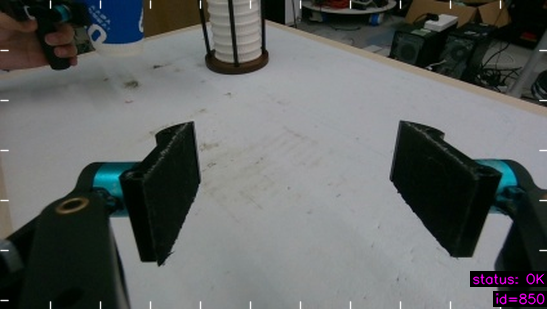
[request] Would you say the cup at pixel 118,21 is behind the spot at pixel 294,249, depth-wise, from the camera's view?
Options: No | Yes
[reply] Yes
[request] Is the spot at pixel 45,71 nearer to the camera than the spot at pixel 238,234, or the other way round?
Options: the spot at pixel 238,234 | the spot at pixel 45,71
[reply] the spot at pixel 238,234
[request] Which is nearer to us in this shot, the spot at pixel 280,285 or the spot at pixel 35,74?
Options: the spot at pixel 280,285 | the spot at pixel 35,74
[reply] the spot at pixel 280,285
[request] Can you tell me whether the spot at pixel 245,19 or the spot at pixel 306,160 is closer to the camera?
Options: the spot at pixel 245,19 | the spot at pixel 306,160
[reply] the spot at pixel 306,160
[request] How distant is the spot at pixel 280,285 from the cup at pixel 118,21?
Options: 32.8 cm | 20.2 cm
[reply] 32.8 cm
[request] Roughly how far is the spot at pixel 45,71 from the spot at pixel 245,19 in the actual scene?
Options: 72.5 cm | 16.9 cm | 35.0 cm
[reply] 35.0 cm
